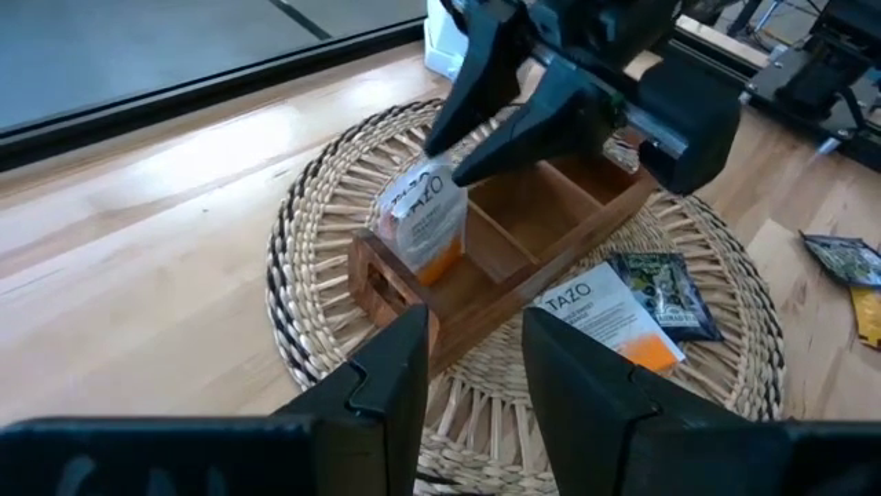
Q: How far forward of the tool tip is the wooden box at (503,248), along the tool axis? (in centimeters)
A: 16.5
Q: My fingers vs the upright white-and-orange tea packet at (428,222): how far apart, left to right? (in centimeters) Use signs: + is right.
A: -1.9
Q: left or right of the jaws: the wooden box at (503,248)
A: right
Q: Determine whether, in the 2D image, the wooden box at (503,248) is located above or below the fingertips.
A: above
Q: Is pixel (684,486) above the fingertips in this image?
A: no
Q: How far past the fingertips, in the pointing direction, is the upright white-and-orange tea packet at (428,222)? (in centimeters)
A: 14.9
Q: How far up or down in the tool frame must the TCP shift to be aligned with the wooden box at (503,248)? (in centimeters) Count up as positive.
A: -3.8
